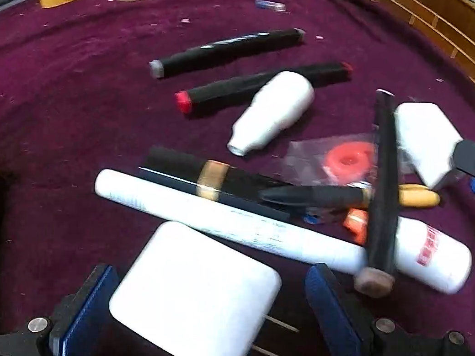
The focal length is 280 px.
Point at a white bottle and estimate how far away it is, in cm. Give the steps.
Pixel: (280, 103)
Edges: (252, 99), (282, 129)
Size in the image = √((282 - 252)² + (129 - 99)²) = 42 px
Actual size ≈ 2.5 cm
Depth = focal length × actual size / size in the image = 280 × 2.5 / 42 = 16.7 cm
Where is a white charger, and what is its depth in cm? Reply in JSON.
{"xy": [201, 300], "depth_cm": 9.3}
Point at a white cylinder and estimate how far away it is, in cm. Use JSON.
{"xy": [427, 254], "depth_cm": 10.0}
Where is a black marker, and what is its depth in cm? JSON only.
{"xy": [219, 52], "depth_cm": 20.3}
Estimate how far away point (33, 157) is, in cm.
16.0
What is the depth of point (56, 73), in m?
0.214
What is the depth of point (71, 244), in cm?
12.9
